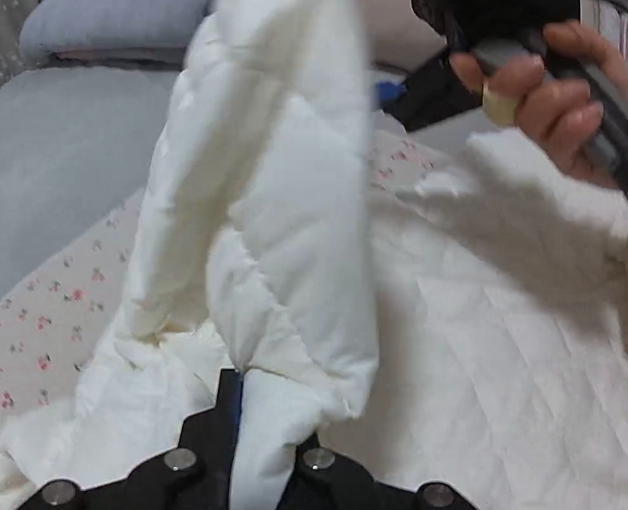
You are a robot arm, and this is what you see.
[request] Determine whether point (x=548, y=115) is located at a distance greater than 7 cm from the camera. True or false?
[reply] True
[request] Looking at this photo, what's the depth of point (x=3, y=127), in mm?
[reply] Approximately 620 mm.
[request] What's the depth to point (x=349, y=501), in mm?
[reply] Close to 68 mm.
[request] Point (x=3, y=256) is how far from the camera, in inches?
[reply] It's 13.9 in away.
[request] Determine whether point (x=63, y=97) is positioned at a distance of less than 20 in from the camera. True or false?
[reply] False
